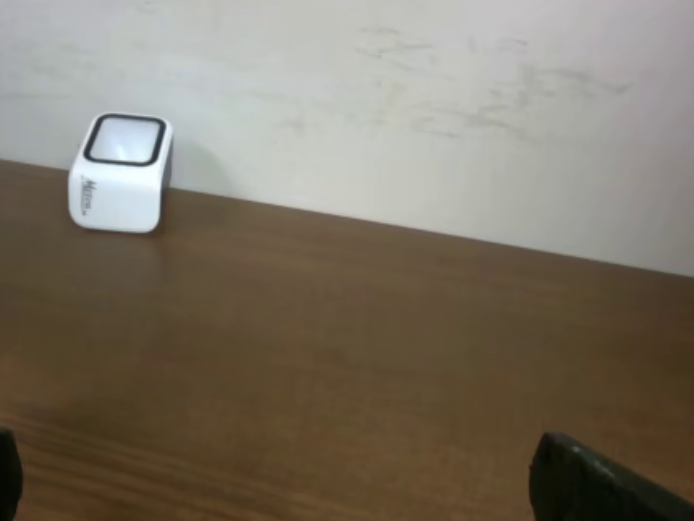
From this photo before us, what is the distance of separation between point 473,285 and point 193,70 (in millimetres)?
378

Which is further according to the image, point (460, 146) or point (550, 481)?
point (460, 146)

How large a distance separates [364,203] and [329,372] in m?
0.292

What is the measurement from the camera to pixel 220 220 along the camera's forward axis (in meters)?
0.574

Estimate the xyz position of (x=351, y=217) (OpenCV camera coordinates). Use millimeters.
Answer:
(4, -52, 641)

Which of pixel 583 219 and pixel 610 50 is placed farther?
pixel 583 219

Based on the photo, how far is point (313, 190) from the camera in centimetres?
62.6

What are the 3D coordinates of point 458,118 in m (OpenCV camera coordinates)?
(0.117, -0.152, 0.584)

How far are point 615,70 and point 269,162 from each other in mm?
366

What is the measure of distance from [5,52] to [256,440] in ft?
1.799

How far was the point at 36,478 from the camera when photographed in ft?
0.843

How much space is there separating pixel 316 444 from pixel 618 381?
0.265 m

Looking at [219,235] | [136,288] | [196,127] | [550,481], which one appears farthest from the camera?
[196,127]

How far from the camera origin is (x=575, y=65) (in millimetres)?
557

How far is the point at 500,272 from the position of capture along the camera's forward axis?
1.907 feet

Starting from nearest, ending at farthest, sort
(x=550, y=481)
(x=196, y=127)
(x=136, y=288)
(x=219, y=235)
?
(x=550, y=481) → (x=136, y=288) → (x=219, y=235) → (x=196, y=127)

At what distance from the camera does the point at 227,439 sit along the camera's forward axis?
1.016 feet

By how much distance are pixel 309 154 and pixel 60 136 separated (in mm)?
309

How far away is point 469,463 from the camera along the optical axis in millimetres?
335

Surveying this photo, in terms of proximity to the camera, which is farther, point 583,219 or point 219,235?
point 583,219

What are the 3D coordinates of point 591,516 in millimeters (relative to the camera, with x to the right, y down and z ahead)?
(36, 38, 83)

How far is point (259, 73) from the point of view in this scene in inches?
22.31

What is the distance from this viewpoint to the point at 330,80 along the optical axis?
56.8 centimetres
